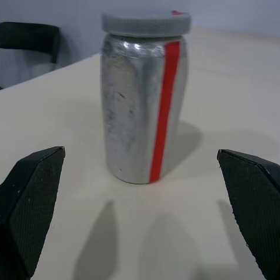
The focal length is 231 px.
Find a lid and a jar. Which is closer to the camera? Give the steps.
Lid: pixel (145, 22), depth ≈ 12.1 cm
Jar: pixel (142, 110), depth ≈ 14.3 cm
Compare the depths: 12.1 < 14.3
Closer to the camera: lid
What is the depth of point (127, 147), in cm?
16.0
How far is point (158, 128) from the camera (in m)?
0.15
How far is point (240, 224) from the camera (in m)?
0.08
